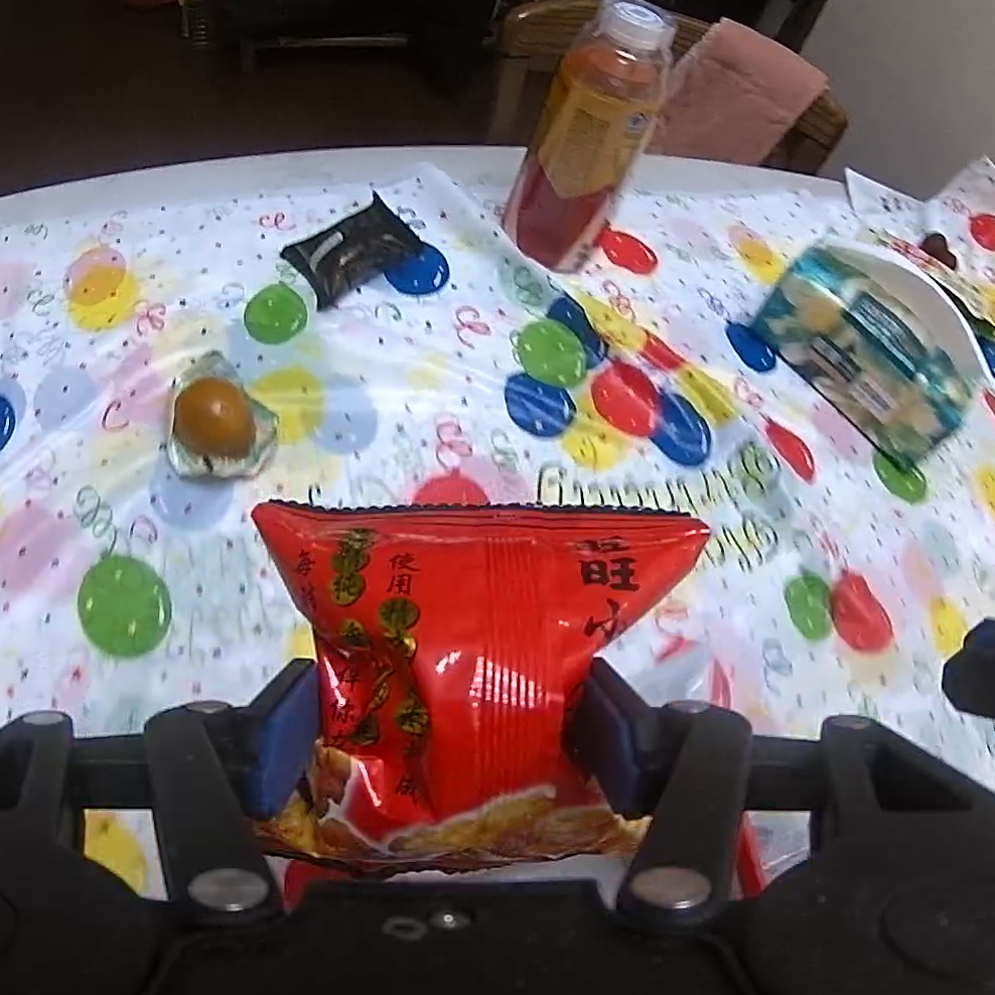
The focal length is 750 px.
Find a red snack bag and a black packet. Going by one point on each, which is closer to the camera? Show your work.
Red snack bag: pixel (459, 628), depth ≈ 13.6 cm
Black packet: pixel (370, 242), depth ≈ 42.2 cm
Compare the depths: 13.6 < 42.2
Closer: red snack bag
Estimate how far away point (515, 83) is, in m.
0.754
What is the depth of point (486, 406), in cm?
41.5
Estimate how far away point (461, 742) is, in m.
0.128
